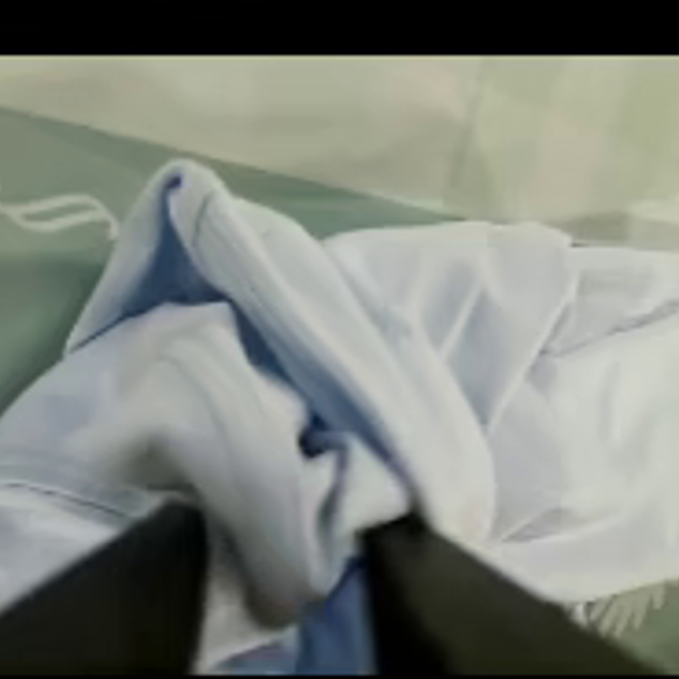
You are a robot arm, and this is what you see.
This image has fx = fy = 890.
the surface at 651,160 vs the surface at 175,105 closest	The surface at 175,105
camera depth of the surface at 544,94	11.6 inches
distance from camera to the surface at 666,175	14.2 inches
the surface at 75,142 vs the surface at 577,160 farther	The surface at 577,160
